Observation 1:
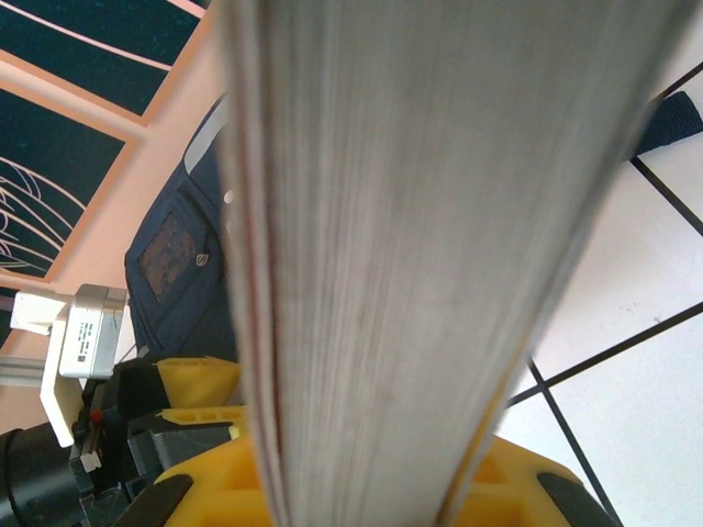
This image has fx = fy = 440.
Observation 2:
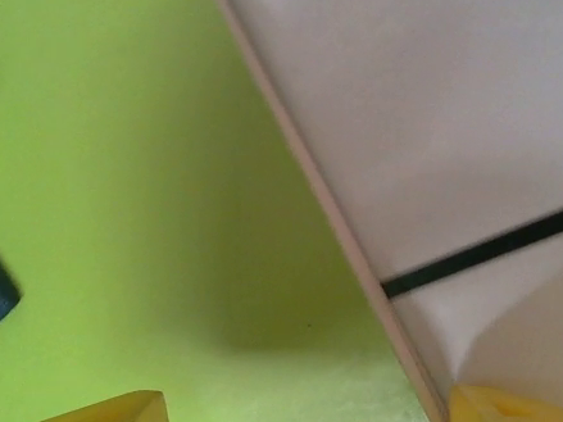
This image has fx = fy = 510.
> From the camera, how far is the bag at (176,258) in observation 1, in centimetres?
Roughly 46.3 cm.
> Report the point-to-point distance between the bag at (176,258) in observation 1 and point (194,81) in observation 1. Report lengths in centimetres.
Roughly 20.2 cm.
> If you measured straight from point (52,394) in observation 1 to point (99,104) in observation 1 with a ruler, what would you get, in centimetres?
Roughly 39.3 cm.
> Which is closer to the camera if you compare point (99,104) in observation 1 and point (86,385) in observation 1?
Point (86,385) in observation 1.
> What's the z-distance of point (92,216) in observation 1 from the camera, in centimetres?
Roughly 60.3 cm.
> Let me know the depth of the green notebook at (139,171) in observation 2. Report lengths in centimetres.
Roughly 11.3 cm.
